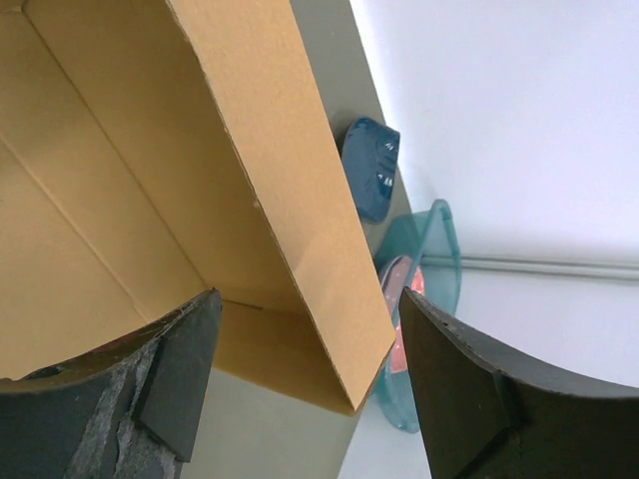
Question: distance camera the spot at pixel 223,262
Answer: 30 cm from the camera.

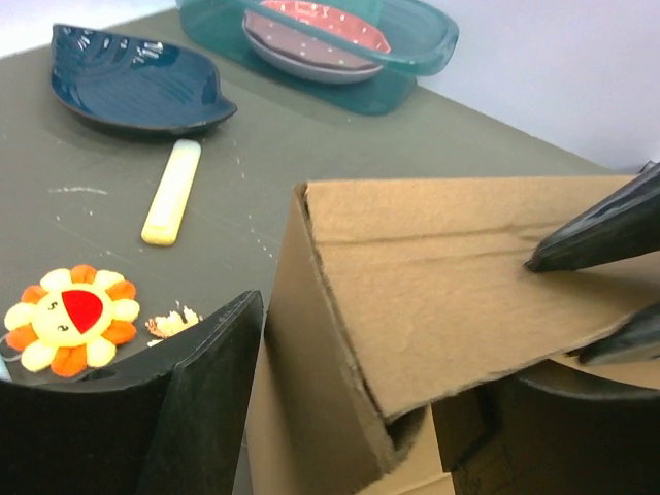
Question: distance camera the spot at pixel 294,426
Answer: 11 cm from the camera.

